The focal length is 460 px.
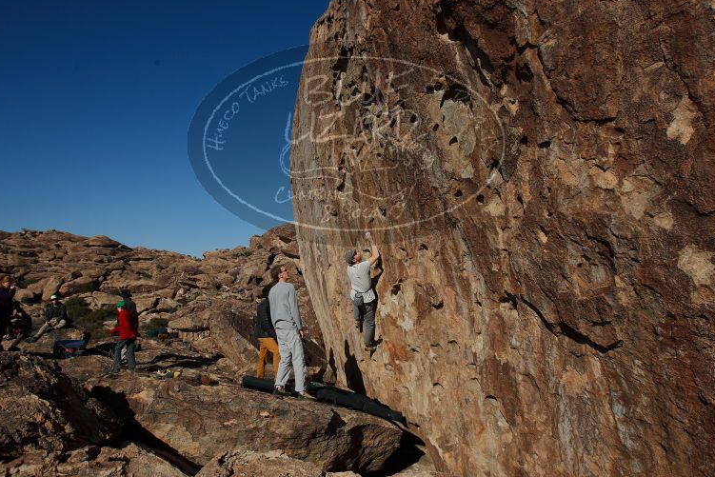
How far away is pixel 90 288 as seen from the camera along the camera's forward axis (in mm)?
25682

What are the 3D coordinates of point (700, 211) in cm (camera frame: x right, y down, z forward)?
(219, -17, 294)

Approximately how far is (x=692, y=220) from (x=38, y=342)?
1719cm

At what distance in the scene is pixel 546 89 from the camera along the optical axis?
3.68 m

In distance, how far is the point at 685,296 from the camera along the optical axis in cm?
304

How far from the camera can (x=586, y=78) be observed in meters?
3.36

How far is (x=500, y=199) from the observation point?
4334 millimetres

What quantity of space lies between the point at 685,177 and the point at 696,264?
570 mm

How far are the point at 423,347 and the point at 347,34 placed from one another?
428cm

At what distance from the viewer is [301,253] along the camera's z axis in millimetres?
10387

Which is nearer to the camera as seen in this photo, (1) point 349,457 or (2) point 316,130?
(1) point 349,457

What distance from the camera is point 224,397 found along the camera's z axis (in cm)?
573

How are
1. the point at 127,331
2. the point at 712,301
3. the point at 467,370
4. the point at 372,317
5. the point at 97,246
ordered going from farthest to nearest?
the point at 97,246 → the point at 127,331 → the point at 372,317 → the point at 467,370 → the point at 712,301

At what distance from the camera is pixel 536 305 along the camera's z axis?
4.14m

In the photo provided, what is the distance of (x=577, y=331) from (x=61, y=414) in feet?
15.1

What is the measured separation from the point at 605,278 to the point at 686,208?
0.76 m

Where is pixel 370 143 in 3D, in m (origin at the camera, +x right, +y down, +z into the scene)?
(0.18, -1.29, 6.22)

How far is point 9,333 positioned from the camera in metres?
11.5

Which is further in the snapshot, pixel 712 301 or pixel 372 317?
pixel 372 317

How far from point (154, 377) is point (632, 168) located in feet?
20.6

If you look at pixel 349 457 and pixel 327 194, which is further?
pixel 327 194

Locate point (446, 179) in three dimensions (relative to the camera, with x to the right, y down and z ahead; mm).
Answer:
(955, -636, 4957)

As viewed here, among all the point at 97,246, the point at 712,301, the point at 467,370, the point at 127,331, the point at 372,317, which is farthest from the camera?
the point at 97,246
